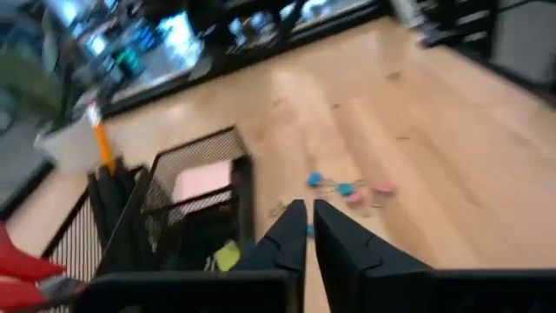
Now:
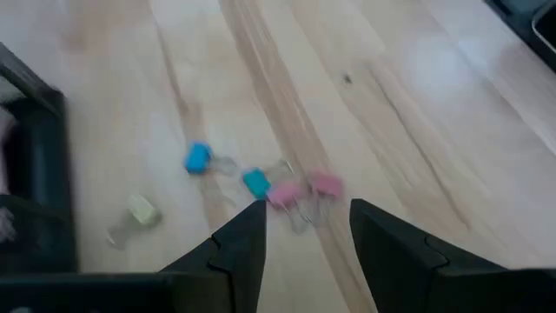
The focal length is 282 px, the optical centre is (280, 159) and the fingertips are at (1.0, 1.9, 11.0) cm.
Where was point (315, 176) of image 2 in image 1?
[380, 186]
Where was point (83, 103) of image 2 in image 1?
[261, 160]
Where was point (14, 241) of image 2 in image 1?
[230, 211]
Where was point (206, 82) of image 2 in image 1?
[321, 146]
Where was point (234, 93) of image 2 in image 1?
[335, 150]
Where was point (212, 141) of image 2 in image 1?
[322, 171]
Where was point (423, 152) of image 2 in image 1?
[450, 171]
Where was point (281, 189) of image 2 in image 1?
[358, 192]
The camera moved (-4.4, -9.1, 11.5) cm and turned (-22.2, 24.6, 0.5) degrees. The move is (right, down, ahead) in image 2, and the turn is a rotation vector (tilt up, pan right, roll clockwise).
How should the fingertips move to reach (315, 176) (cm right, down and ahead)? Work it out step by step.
In image 1: (380, 186)
Lens distortion: small
With the camera's turn undone = (380, 186) rotated by (22.2, -24.6, -0.5) degrees = (255, 74)
Disparity in y = 74 - 176 = -102 px
Pixels from centre = 74 - 159 = -85 px
Depth = (focal length · move down - pixels from centre · move ahead) / disparity = (282 · (-9.1) - (-85) · 11.5) / (-102) = (-2566.2 - (-977.5)) / (-102) = -1588.7 / (-102) = 15.6 cm
Right of the camera = (x - centre x) · depth / focal length = (315 - 280) · 15.6 / 282 = 1.9 cm
Down from the camera = (y - centre y) · depth / focal length = (176 - 159) · 15.6 / 282 = 0.9 cm
Offset = (right, down, depth) - fingertips = (1.9, 0.9, 15.6) - (1.0, 1.9, 11.0) = (0.9, -1.0, 4.6) cm
Is that point where the fingertips would close? no
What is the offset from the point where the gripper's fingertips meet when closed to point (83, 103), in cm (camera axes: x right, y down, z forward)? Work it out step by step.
In image 1: (261, 160)
Lens distortion: small
With the camera's turn undone = (261, 160) rotated by (22.2, -24.6, -0.5) degrees = (117, 36)
Disparity in y = 36 - 103 = -67 px
Pixels from centre = 36 - 159 = -123 px
Depth = (focal length · move down - pixels from centre · move ahead) / disparity = (282 · (-9.1) - (-123) · 11.5) / (-67) = (-2566.2 - (-1414.5)) / (-67) = -1151.7 / (-67) = 17.2 cm
Right of the camera = (x - centre x) · depth / focal length = (83 - 280) · 17.2 / 282 = -12.0 cm
Down from the camera = (y - centre y) · depth / focal length = (103 - 159) · 17.2 / 282 = -3.4 cm
Offset = (right, down, depth) - fingertips = (-12.0, -3.4, 17.2) - (1.0, 1.9, 11.0) = (-13.0, -5.3, 6.2) cm
Is that point where the fingertips would close? no
